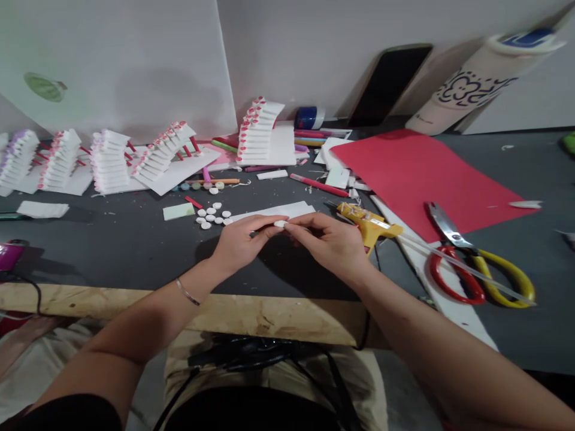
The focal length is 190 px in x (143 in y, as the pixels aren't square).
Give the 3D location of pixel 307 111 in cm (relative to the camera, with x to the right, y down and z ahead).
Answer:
(3.9, -31.8, 47.7)

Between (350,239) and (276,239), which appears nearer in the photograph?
(350,239)

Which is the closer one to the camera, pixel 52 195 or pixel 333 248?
pixel 333 248

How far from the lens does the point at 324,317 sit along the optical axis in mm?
303

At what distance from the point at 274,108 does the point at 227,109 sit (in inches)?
3.97

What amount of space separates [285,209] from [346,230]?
0.499 feet

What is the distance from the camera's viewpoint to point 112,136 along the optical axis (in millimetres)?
328

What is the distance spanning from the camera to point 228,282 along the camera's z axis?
0.296 meters

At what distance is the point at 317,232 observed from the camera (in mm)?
298

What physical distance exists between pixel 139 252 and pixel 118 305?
11.9 cm

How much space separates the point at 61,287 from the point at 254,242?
0.382 meters

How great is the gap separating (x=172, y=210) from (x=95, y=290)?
0.784ft

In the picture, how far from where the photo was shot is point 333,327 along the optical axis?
0.299 m

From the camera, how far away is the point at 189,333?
1.190 feet

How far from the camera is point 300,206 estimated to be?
0.399m

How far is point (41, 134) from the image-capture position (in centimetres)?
31.9

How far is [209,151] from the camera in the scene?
1.346 feet

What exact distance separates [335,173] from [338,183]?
2.9cm

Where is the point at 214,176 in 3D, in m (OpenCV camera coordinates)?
(-0.164, -0.122, 0.411)

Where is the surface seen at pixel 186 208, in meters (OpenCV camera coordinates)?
(-0.203, -0.020, 0.349)

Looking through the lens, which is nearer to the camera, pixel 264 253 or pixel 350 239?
pixel 350 239
